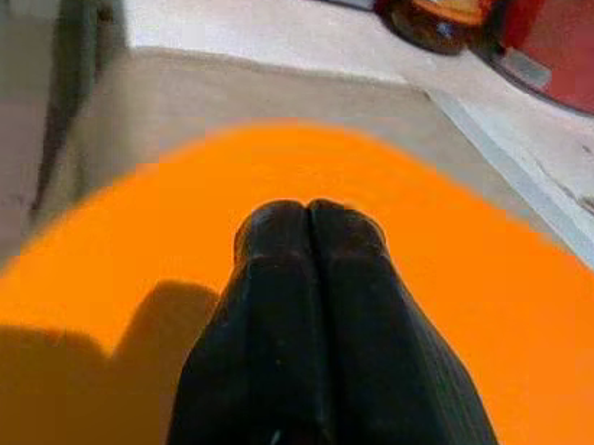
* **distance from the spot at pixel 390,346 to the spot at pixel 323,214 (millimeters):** 33
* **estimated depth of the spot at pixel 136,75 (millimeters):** 246
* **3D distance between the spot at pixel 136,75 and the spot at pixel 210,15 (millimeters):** 99
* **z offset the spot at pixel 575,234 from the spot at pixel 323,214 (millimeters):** 165
